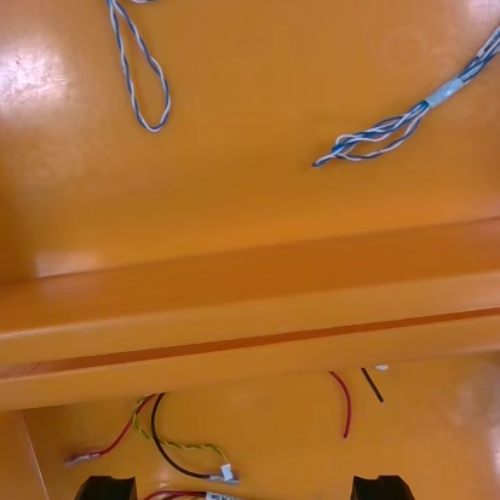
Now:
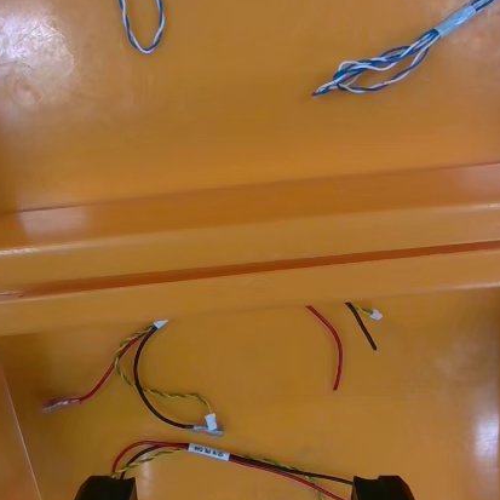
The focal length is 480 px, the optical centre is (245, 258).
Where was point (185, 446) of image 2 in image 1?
[203, 495]
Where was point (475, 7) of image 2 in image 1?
[462, 80]
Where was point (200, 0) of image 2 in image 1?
[203, 82]
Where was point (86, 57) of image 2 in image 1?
[98, 137]
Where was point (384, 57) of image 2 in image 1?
[378, 128]
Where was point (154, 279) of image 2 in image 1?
[169, 353]
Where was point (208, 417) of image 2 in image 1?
[224, 467]
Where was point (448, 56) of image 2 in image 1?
[439, 123]
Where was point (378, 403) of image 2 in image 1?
[387, 449]
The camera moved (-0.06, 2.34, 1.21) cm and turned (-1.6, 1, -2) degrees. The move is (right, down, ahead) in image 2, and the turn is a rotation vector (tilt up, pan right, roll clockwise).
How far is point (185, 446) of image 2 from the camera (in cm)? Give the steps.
Match in image 1: (203, 495)
Lens distortion: small
Corrected for the turn = (203, 495) rotated by (1.6, -1, 2) degrees = (187, 477)
Shift in y = 477 - 446 = 31 px
Pixels from centre = 477 - 258 = 219 px
Depth = (focal length * move down - pixels from centre * move ahead) / shift = (480 * 2.34 - 219 * 1.21) / 31 = (1123.2 - 264.99) / 31 = 858.21 / 31 = 27.7 cm
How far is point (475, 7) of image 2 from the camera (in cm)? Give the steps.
Match in image 1: (462, 80)
Lens distortion: small
Corrected for the turn = (462, 80) rotated by (1.6, -1, 2) degrees = (461, 74)
Shift in y = 74 - 7 = 67 px
Pixels from centre = 74 - 258 = -184 px
Depth = (focal length * move down - pixels from centre * move ahead) / shift = (480 * 2.34 - (-184) * 1.21) / 67 = (1123.2 - (-222.64)) / 67 = 1345.84 / 67 = 20.1 cm
